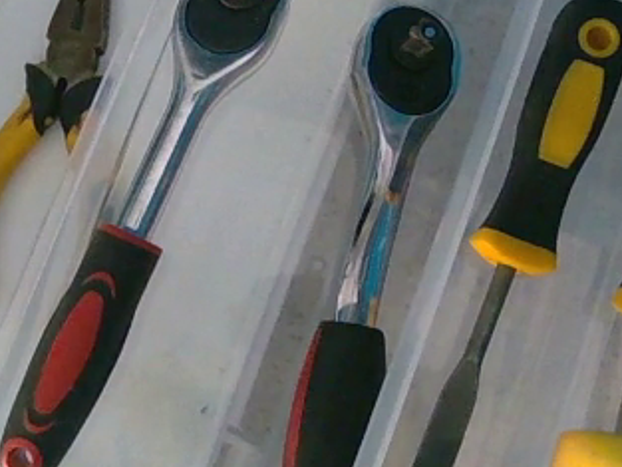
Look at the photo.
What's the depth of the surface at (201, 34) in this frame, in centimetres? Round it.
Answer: Roughly 20 centimetres.
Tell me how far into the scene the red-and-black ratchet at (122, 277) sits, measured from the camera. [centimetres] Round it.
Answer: Roughly 19 centimetres.
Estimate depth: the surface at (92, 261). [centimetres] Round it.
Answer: Roughly 19 centimetres.
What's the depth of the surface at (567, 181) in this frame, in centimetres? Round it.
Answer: Roughly 16 centimetres.
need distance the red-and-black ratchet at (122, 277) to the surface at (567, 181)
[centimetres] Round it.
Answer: Roughly 10 centimetres.
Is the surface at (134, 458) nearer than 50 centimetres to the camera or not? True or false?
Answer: True.
